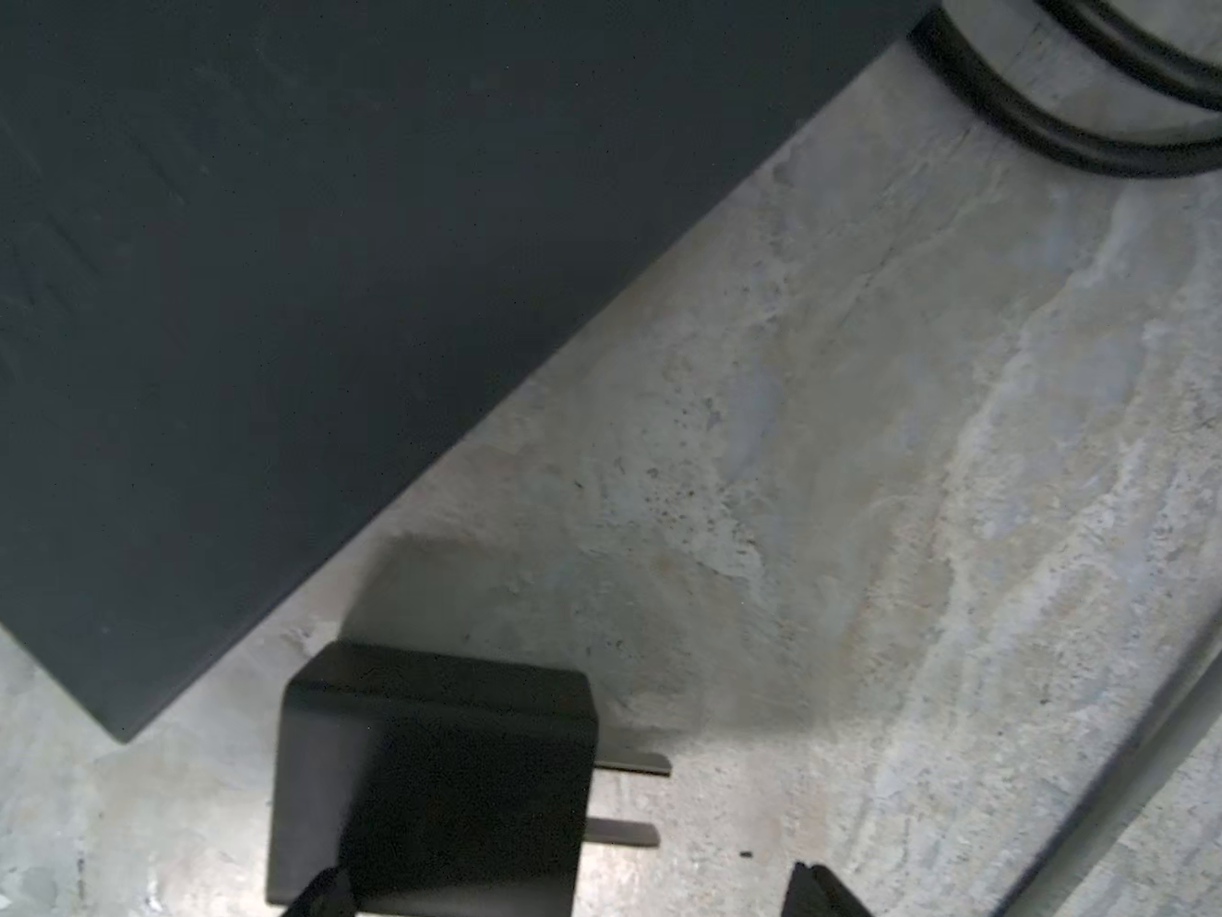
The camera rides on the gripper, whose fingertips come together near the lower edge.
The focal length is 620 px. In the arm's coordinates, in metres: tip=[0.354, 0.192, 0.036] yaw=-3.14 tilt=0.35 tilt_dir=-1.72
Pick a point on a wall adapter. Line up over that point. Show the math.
Wall adapter: at (431, 787)
Where the gripper would land: (560, 868)
Offset right in the picture: about -0.021 m
Offset up in the picture: about 0.014 m
Picture right, in the arm's axes = (cos(yaw), sin(yaw)) = (cos(-3.14), sin(-3.14)) = (-1.000, -0.002)
Picture up, in the arm's axes = (-sin(yaw), cos(yaw)) = (0.002, -1.000)
Move = offset right * picture right + offset up * picture up = -0.021 * (-1.000, -0.002) + 0.014 * (0.002, -1.000) = (0.021, -0.014) m
New position = tip + move = (0.354, 0.192) + (0.021, -0.014) = (0.375, 0.178) m
Distance to move = sqrt(0.021^2 + (-0.014)^2) = 0.025 m
Lined up before the move (within 0.02 m)? 0.025 >= 0.02, so no
